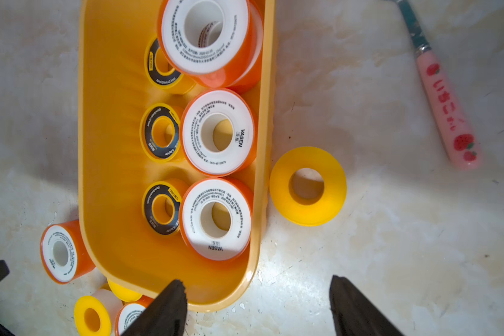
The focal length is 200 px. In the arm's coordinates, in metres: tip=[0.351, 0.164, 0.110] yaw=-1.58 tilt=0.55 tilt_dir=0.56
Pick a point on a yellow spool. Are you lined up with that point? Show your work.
Yellow spool: at (308, 186)
Spot straight below the gripper: (293, 233)
Offset right in the picture ≈ 0.014 m
Offset up in the picture ≈ 0.041 m
Picture right, in the arm's axes = (cos(yaw), sin(yaw)) = (cos(-1.58), sin(-1.58)) = (-0.009, -1.000)
Picture up, in the arm's axes = (-sin(yaw), cos(yaw)) = (1.000, -0.009)
Move = offset right × picture right + offset up × picture up = 0.014 × (-0.009, -1.000) + 0.041 × (1.000, -0.009) = (0.041, -0.014) m
Goal = tip + move = (0.351, 0.164) + (0.041, -0.014) = (0.392, 0.150) m
Length of the move = √(0.041² + (-0.014)²) = 0.043 m
Lined up (within 0.02 m)? 0.043 ≥ 0.02, so no
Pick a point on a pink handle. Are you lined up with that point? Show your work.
Pink handle: at (446, 125)
Spot straight below the gripper: (293, 233)
Offset right in the picture ≈ 0.108 m
Offset up in the picture ≈ 0.084 m
Picture right, in the arm's axes = (cos(yaw), sin(yaw)) = (cos(-1.58), sin(-1.58)) = (-0.009, -1.000)
Picture up, in the arm's axes = (-sin(yaw), cos(yaw)) = (1.000, -0.009)
Move = offset right × picture right + offset up × picture up = 0.108 × (-0.009, -1.000) + 0.084 × (1.000, -0.009) = (0.083, -0.109) m
Goal = tip + move = (0.351, 0.164) + (0.083, -0.109) = (0.434, 0.055) m
Length of the move = √(0.083² + (-0.109)²) = 0.137 m
Lined up (within 0.02 m)? 0.137 ≥ 0.02, so no
